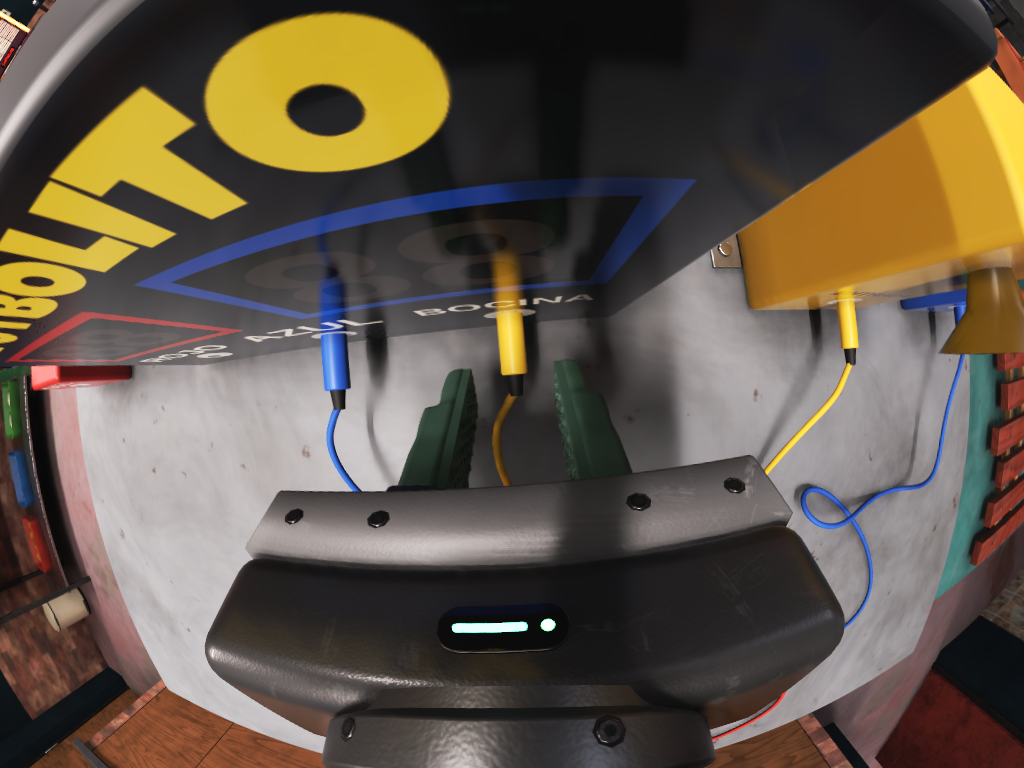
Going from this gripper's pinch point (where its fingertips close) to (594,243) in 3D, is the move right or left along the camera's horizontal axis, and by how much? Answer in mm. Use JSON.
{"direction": "right", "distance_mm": 17}

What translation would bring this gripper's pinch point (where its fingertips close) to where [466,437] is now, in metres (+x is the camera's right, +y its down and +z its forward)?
(-0.016, 0.017, -0.035)

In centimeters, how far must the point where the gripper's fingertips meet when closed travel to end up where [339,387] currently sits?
8.7

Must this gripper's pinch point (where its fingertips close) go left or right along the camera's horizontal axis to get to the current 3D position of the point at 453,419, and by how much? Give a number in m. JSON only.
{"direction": "left", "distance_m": 0.020}

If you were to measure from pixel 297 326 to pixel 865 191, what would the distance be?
0.241m

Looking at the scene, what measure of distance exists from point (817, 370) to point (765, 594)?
24.7 centimetres

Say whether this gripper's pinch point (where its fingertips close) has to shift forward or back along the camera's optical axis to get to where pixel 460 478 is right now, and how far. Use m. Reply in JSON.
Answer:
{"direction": "back", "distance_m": 0.052}

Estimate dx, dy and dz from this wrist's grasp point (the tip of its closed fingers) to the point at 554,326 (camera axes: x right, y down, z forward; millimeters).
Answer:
(23, -34, 59)

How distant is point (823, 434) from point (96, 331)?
0.391 m

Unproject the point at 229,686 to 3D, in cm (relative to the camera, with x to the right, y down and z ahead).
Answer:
(-30.8, 33.0, 25.2)

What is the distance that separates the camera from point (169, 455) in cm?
24.2

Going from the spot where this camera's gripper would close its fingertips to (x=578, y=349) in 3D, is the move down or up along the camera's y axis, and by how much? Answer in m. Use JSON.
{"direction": "up", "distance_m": 0.020}

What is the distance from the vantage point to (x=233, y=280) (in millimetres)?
71

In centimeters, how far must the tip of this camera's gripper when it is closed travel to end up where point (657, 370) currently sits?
10.3

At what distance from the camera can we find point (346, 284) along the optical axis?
9.4 centimetres

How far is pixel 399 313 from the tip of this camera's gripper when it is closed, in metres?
0.056

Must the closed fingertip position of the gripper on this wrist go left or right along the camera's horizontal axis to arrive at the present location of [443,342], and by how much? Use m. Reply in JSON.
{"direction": "left", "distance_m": 0.041}

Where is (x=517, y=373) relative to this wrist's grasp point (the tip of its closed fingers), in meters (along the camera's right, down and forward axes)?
(0.001, -0.005, 0.011)

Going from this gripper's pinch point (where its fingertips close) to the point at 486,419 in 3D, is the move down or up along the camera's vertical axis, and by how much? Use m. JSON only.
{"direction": "down", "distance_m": 0.020}

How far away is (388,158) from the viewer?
0.129 ft
